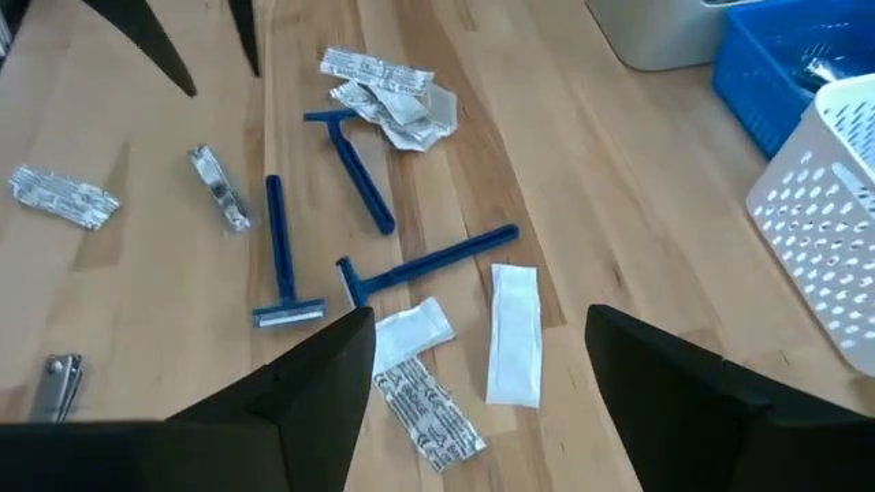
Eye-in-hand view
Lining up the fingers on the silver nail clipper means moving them 219 mm left and 92 mm down.
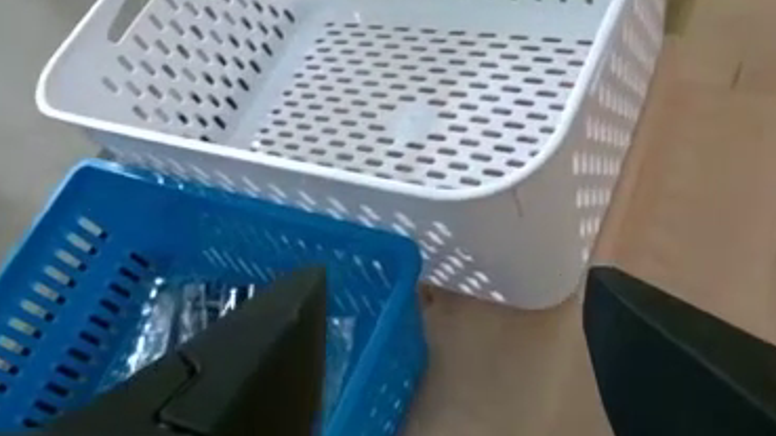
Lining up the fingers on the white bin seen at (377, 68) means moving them 20 mm left and 2 mm up.
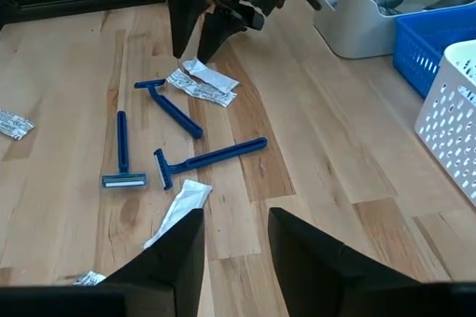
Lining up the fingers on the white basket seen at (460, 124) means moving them 195 mm right and 2 mm up.
